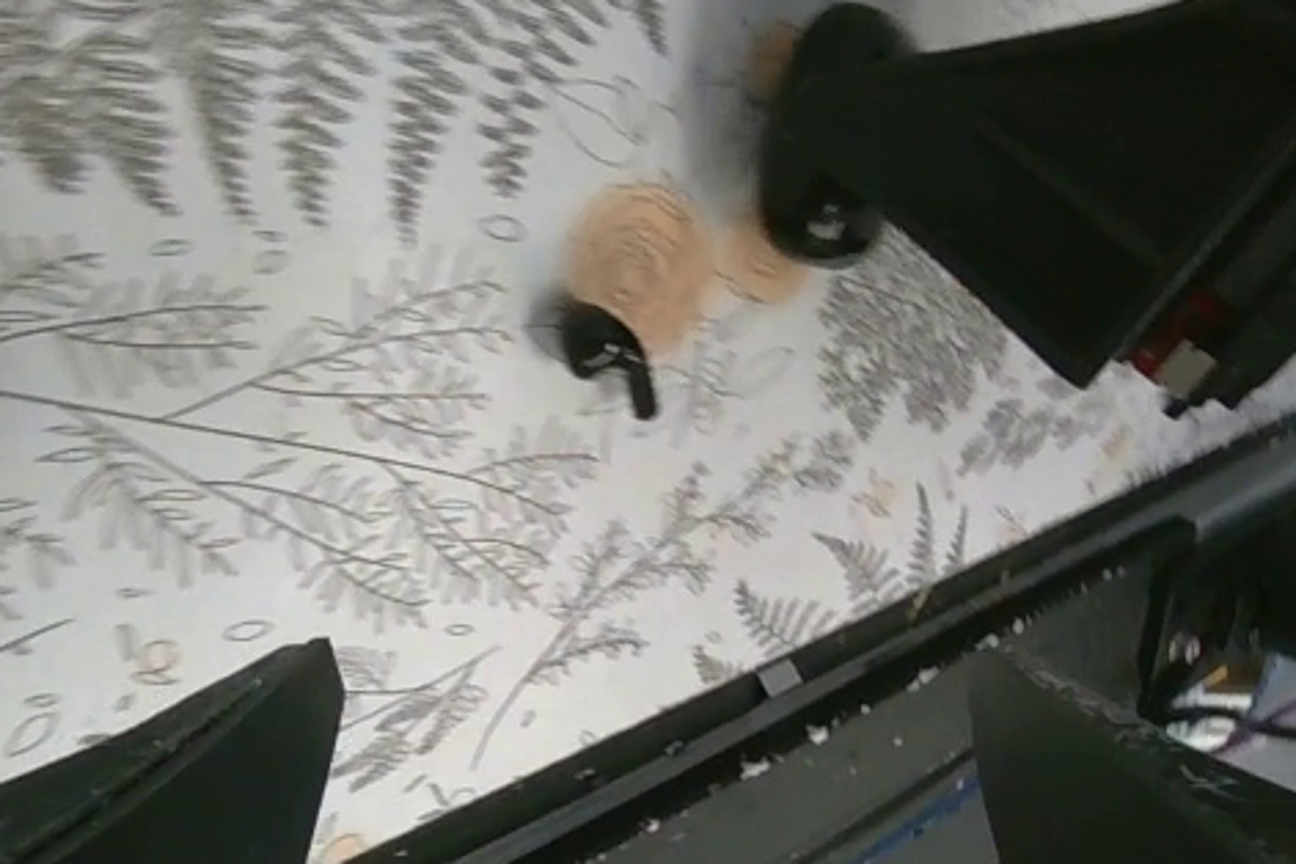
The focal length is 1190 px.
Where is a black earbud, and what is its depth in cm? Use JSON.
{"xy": [598, 342], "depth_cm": 23.6}
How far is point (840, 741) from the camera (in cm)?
36.3
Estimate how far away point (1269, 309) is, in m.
0.197
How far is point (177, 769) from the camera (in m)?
0.101
